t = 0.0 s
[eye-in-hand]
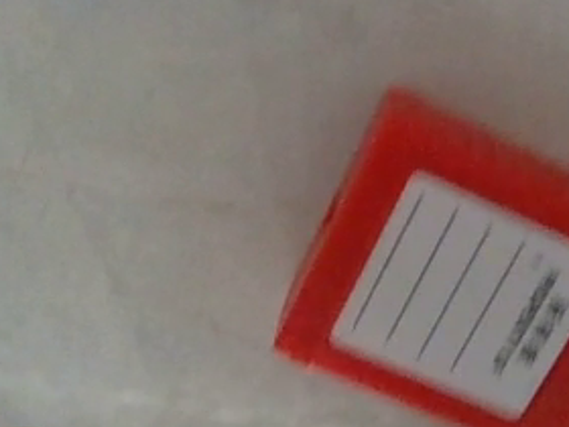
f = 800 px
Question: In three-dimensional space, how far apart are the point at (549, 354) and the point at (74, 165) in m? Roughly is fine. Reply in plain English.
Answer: The Euclidean distance from the point at (549, 354) to the point at (74, 165) measures 0.08 metres.

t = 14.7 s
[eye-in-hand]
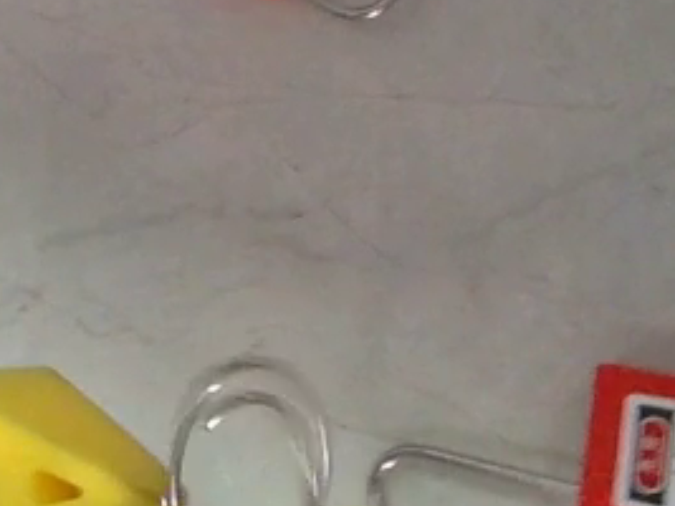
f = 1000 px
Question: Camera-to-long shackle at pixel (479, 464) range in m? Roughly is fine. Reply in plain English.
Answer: The long shackle at pixel (479, 464) is at a depth of 0.28 metres.

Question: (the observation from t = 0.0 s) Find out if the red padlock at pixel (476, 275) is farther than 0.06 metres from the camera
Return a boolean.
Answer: True

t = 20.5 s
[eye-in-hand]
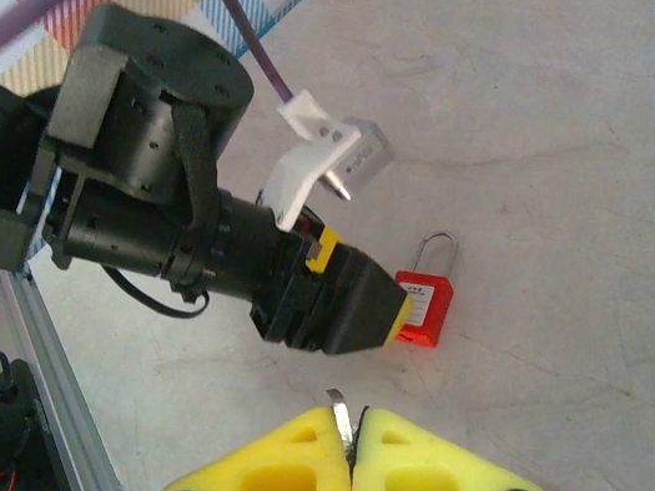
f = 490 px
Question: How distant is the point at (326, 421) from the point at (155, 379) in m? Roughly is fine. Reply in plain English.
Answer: The straight-line distance between the point at (155, 379) and the point at (326, 421) is 0.38 metres.

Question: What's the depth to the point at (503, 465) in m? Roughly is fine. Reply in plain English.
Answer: Seen from the camera, the point at (503, 465) lies at a depth of 0.27 metres.

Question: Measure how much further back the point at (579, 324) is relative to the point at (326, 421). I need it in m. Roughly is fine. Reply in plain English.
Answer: The depth offset of the point at (579, 324) relative to the point at (326, 421) is 0.21 metres.

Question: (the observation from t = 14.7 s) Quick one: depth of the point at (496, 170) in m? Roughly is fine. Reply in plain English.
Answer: The point at (496, 170) sits 0.29 metres from the camera.

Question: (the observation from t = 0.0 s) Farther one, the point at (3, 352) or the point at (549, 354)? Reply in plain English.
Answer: Ranking the point at (3, 352) and the point at (549, 354) by depth, the farther comes out as the point at (3, 352).

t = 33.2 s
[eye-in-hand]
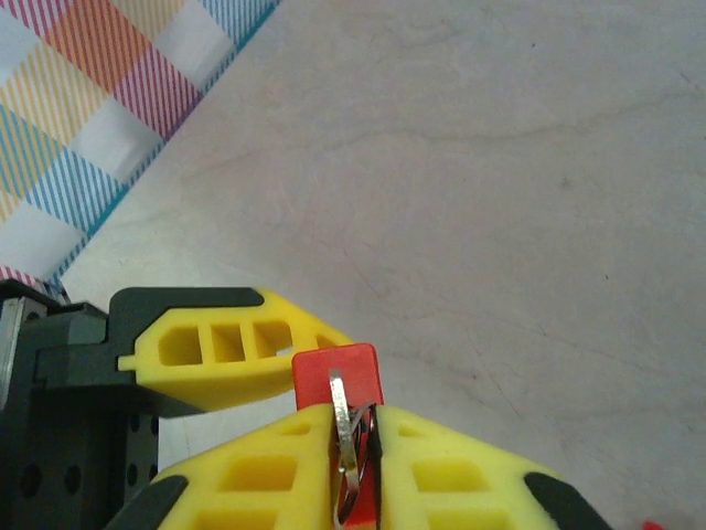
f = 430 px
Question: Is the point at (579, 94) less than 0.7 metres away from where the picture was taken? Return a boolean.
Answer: True

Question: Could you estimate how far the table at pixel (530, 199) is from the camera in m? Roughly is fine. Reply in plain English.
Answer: The estimated depth of the table at pixel (530, 199) from the camera is 0.29 metres.

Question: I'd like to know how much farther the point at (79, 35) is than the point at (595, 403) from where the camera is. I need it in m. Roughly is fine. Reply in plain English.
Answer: The difference in camera distance, the point at (79, 35) minus the point at (595, 403), is 0.29 metres.

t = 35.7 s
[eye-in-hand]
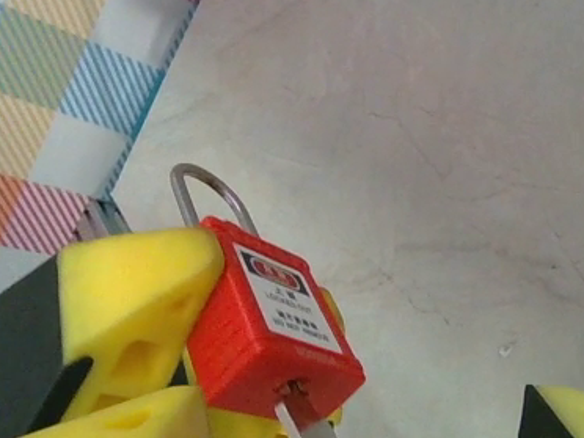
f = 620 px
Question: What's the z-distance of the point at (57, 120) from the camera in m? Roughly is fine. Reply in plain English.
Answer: The point at (57, 120) has a depth from the camera of 0.70 metres.

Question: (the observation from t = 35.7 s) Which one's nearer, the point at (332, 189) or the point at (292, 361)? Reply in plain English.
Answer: Looking at the point at (332, 189) and the point at (292, 361), what sits nearer the lens is the point at (292, 361).

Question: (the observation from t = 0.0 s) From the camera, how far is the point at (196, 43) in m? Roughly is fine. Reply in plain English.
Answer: The point at (196, 43) appears at a camera distance of 0.12 metres.

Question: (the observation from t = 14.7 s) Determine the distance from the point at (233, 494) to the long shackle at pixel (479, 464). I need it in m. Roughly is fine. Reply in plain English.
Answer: The distance separating the point at (233, 494) and the long shackle at pixel (479, 464) is roughly 0.08 metres.

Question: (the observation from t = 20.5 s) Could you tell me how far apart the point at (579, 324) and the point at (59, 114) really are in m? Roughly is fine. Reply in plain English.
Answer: Measured in 3D, the distance from the point at (579, 324) to the point at (59, 114) is 0.29 metres.

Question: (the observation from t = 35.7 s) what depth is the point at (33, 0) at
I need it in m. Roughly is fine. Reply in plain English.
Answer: The z-distance from the camera to the point at (33, 0) is 0.64 metres.

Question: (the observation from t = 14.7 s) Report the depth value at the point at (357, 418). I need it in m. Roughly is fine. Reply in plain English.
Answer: Measured from the camera, the point at (357, 418) is 0.30 metres away.

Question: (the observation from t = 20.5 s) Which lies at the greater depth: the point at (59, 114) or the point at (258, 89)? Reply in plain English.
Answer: Measured from the camera, the farther of the point at (59, 114) and the point at (258, 89) is the point at (258, 89).

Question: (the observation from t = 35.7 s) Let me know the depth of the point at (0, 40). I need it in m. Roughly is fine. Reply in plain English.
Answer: The point at (0, 40) sits 0.64 metres from the camera.

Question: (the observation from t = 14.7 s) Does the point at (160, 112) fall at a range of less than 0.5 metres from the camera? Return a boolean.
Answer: True

